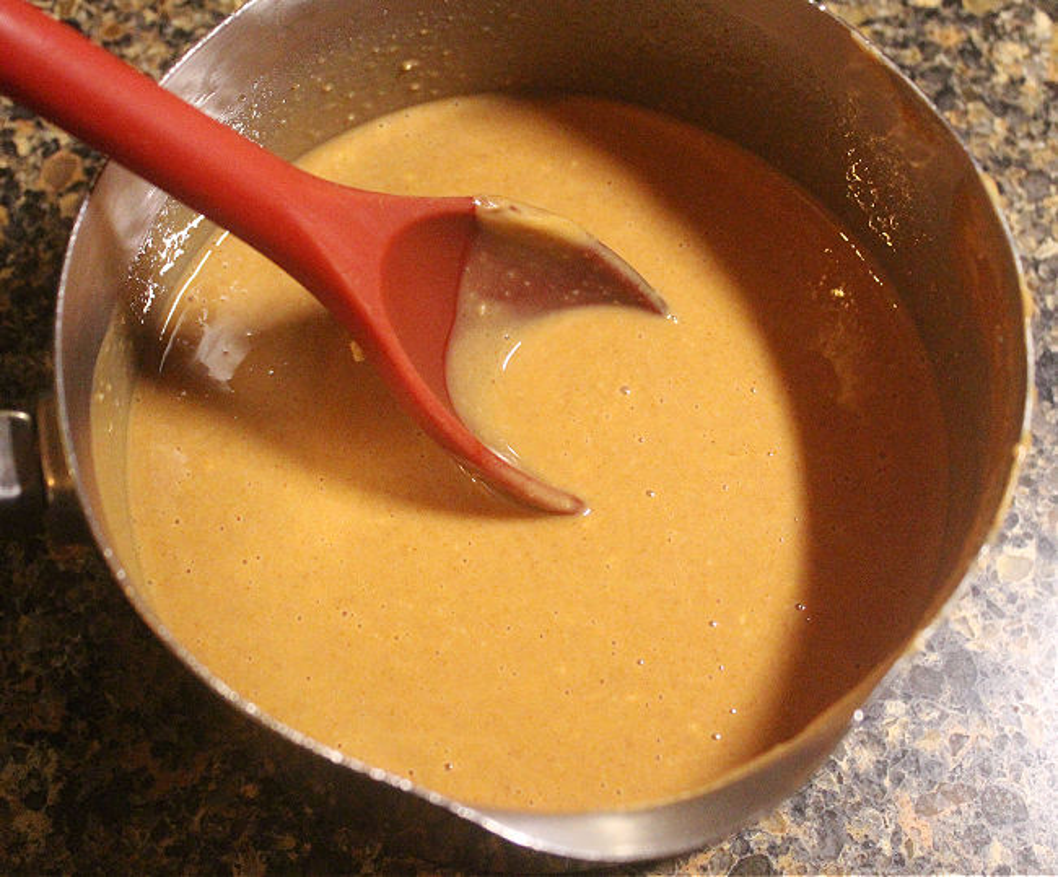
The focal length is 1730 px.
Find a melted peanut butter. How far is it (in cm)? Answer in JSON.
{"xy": [598, 402], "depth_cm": 32.9}
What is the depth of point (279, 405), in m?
0.330
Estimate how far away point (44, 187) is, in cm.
33.7
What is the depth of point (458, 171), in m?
0.351
